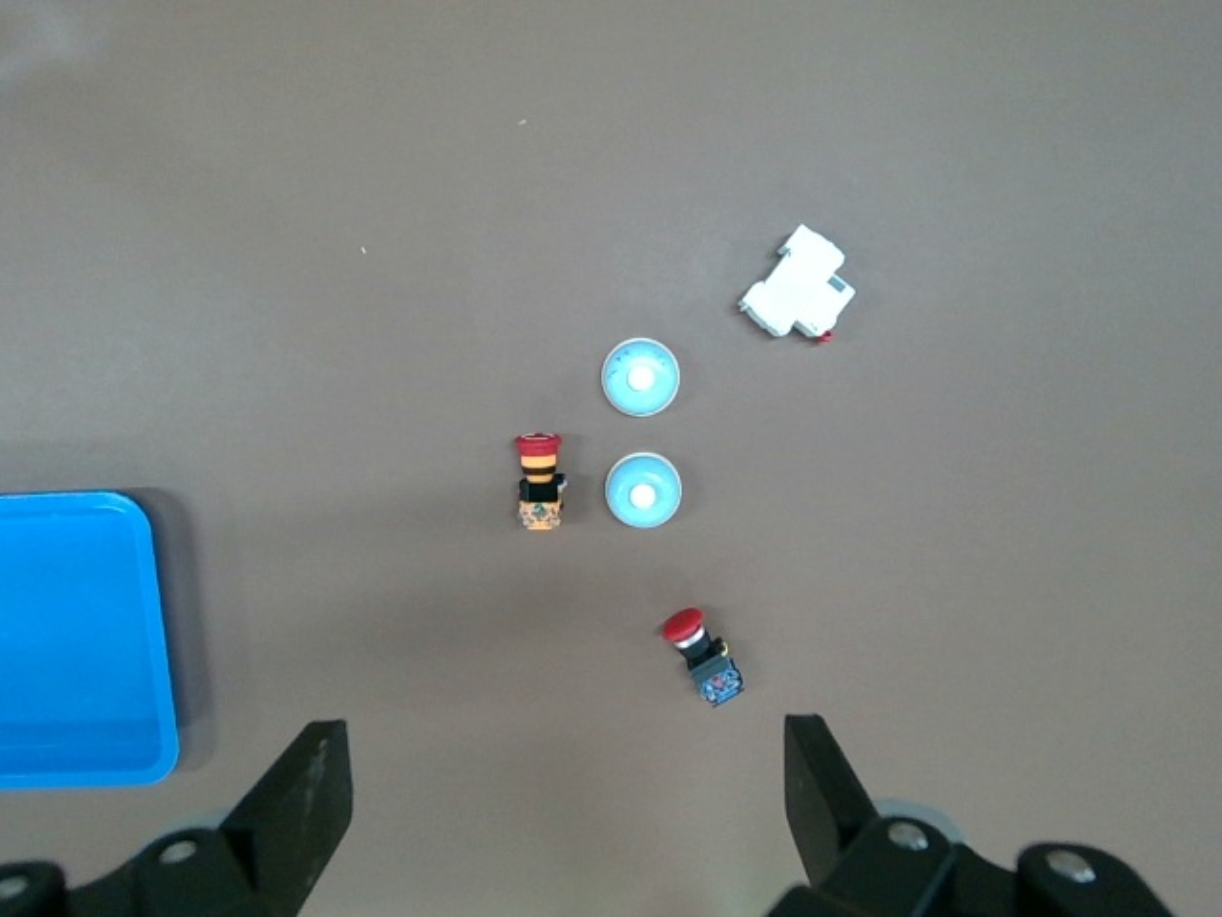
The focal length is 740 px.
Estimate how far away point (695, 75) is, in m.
0.58
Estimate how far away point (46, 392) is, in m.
0.63
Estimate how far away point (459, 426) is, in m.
0.63
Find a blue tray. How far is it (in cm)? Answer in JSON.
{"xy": [86, 702], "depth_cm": 66.4}
